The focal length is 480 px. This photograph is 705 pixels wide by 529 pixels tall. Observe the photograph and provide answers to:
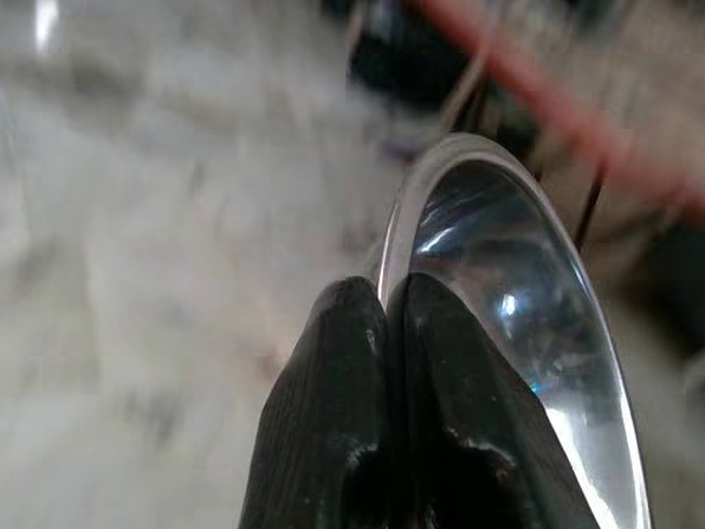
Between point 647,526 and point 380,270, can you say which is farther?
point 647,526

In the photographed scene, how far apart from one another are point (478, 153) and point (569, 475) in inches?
4.15

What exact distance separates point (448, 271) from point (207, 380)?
0.814 m

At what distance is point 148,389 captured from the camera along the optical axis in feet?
2.789

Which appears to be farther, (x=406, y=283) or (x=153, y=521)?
(x=153, y=521)

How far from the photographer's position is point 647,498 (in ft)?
0.615

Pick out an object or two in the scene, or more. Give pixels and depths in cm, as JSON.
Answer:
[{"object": "steel bowl", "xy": [523, 344], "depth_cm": 20.0}]

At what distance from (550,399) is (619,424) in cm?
3.0

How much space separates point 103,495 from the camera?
0.755 metres

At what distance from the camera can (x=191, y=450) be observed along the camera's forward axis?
0.818 metres

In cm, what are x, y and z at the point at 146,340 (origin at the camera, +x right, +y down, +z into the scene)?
(-39.2, 14.4, 90.8)

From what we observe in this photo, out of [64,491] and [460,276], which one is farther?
[64,491]

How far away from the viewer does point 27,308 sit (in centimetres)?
86.1

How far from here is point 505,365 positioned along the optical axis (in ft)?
0.233

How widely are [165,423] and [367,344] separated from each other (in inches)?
34.16

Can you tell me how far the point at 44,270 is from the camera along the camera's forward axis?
924mm

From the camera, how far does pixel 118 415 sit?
81.1 centimetres

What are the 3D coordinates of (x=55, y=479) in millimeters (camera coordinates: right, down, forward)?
(-468, 339, 749)
